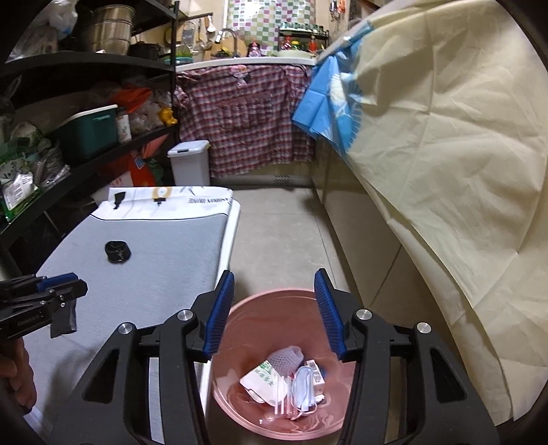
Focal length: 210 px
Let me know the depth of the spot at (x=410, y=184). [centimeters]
The depth is 24.9 centimeters.
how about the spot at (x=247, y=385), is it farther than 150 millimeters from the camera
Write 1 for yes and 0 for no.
1
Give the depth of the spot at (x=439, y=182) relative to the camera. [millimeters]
About 190 millimeters.
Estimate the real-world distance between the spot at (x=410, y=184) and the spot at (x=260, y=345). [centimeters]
Just about 41.0 centimeters.
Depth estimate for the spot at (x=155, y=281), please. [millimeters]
The spot at (x=155, y=281) sits about 300 millimeters away.
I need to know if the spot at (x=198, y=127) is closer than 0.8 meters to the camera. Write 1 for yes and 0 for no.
0
